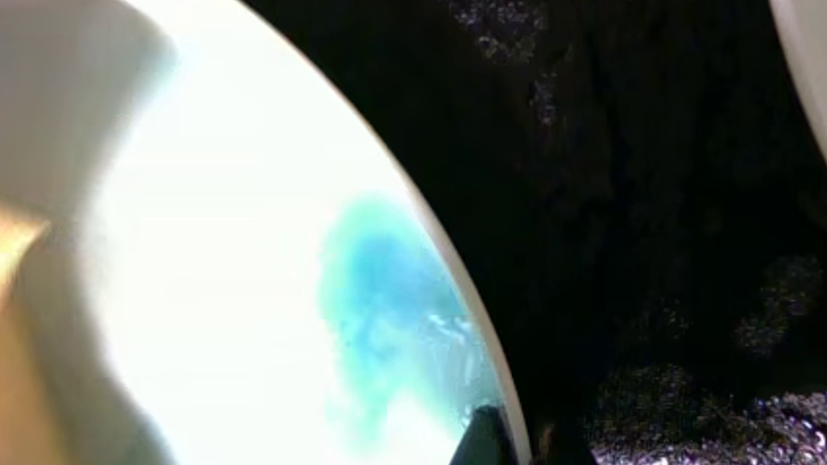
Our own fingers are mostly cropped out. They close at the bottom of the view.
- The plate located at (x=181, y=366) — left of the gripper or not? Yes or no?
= yes
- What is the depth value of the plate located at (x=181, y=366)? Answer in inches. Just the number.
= 4.3
